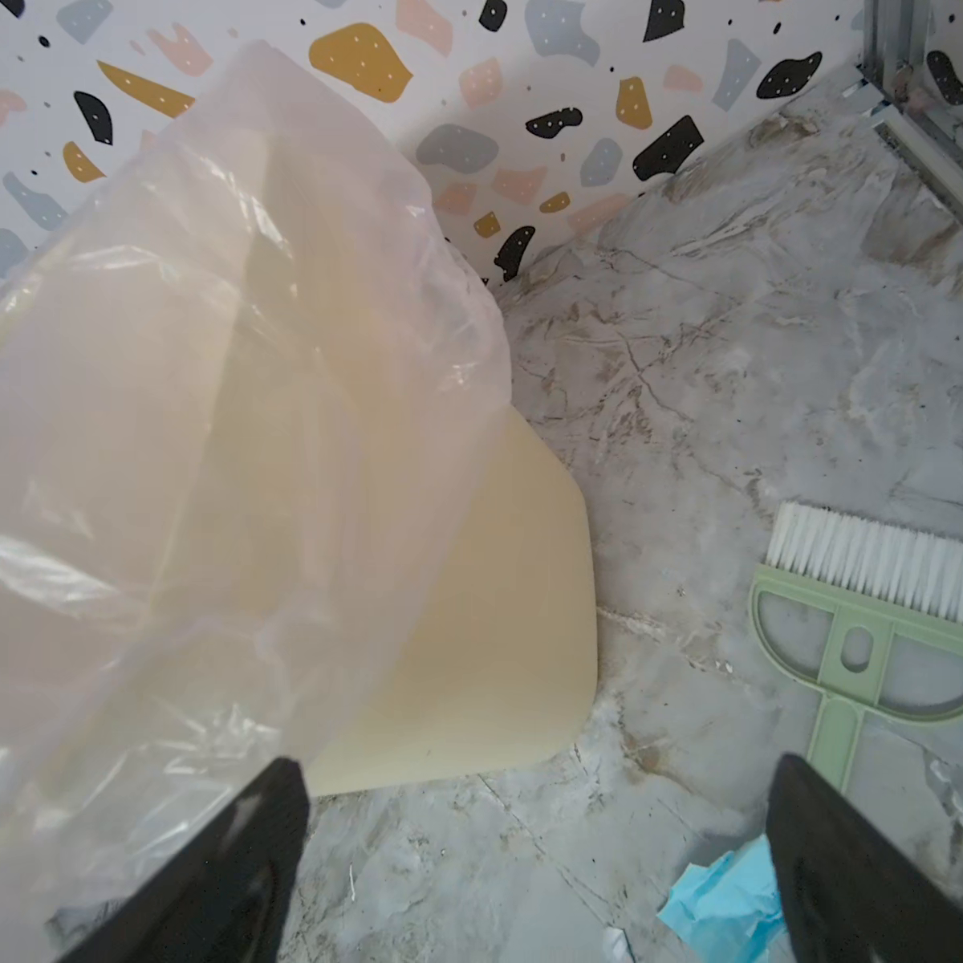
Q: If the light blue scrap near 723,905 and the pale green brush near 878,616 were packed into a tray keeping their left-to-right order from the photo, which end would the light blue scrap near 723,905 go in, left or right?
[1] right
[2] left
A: 2
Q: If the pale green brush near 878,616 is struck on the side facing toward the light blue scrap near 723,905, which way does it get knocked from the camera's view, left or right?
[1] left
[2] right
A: 2
